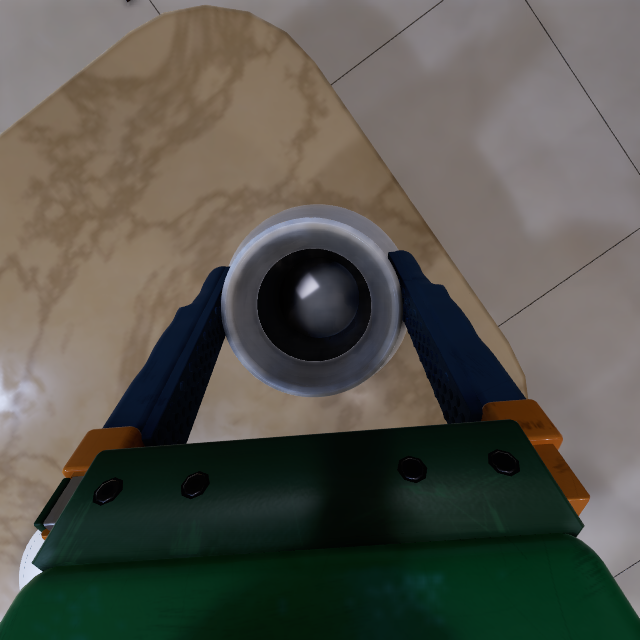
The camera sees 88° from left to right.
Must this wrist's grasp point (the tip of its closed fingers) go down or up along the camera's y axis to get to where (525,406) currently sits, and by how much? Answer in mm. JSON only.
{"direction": "down", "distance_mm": 43}

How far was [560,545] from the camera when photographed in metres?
0.045

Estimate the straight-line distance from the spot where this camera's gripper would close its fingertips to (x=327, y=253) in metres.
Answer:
0.144

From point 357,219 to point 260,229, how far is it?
0.062 metres

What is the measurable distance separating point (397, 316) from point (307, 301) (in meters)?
0.189

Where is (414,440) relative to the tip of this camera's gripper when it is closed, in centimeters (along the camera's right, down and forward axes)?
(2.1, 4.5, -10.6)

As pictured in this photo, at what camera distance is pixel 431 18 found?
663mm

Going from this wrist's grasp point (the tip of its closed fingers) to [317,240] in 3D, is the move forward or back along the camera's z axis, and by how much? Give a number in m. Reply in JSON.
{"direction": "back", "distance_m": 0.021}

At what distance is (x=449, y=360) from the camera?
93mm

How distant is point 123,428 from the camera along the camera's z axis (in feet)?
0.256

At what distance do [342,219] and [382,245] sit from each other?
2.9cm

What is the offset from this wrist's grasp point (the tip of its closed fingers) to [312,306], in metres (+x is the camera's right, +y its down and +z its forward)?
(-0.003, 0.010, 0.151)

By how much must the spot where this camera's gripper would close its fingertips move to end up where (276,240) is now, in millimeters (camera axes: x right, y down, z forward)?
(-14, -10, -30)

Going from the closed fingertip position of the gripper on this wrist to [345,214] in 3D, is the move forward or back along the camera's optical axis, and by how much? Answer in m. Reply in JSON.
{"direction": "forward", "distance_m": 0.044}

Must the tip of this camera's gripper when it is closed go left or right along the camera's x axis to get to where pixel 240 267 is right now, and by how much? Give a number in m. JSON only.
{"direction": "left", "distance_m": 0.028}

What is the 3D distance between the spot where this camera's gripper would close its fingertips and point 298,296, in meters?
0.151

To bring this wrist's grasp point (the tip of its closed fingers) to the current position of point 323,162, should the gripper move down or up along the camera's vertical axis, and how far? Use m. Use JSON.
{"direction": "up", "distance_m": 0.142}

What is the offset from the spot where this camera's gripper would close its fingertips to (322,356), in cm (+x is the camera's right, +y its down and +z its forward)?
(0.6, 5.5, 12.7)

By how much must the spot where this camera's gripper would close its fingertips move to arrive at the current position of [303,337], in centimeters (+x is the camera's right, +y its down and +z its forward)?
(-1.2, 4.0, 15.0)

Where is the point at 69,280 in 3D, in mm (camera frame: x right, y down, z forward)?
(-271, -43, 359)
